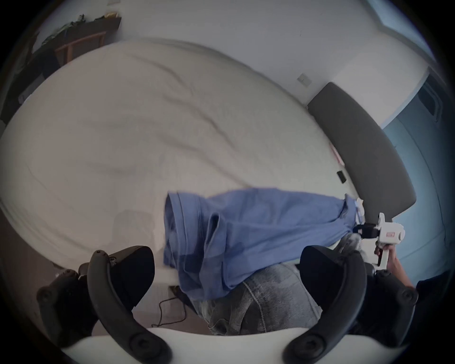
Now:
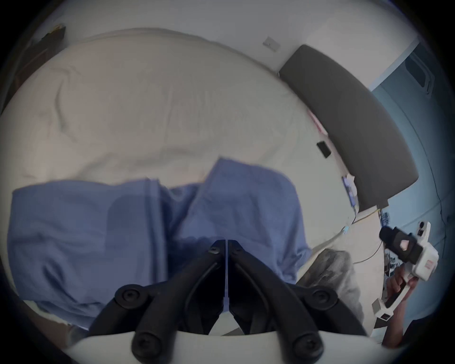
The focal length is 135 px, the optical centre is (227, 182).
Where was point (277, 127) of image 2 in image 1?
[316, 159]
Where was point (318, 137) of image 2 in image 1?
[337, 167]
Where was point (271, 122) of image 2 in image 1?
[313, 156]
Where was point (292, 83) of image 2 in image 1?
[317, 117]
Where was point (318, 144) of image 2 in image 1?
[338, 173]
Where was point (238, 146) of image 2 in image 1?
[305, 170]
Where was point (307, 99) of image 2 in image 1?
[330, 133]
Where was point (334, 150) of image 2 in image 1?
[348, 178]
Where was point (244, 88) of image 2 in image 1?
[296, 128]
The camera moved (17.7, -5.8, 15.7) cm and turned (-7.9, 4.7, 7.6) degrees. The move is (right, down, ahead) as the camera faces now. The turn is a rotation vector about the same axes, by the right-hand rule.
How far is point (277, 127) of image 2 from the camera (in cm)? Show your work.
In image 1: (316, 159)
Lens distortion: too large to triangulate
Depth by eye ≈ 33.4 cm
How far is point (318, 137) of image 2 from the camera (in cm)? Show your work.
In image 1: (337, 167)
Lens distortion: too large to triangulate
Depth by eye ≈ 56.3 cm
